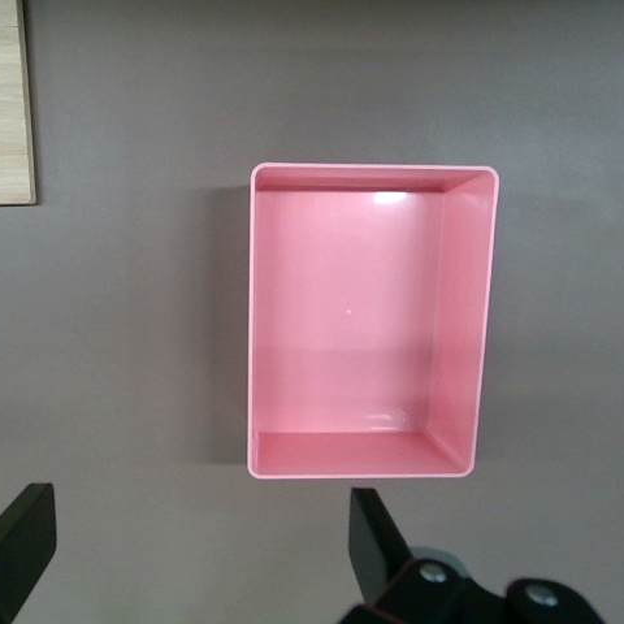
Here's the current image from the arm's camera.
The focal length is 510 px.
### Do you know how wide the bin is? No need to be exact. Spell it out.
twenty-six centimetres

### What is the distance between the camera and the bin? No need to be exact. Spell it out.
sixty centimetres

